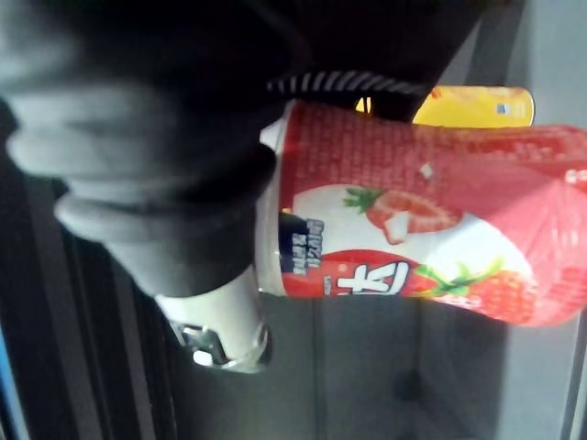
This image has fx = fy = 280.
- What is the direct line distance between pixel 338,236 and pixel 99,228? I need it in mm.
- 55 mm
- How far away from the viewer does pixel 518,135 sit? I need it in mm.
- 80 mm
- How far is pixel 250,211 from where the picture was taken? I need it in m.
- 0.067 m
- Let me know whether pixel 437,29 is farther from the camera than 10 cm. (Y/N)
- N
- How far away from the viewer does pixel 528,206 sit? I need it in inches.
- 2.8 in
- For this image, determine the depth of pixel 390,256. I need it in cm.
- 7.7 cm
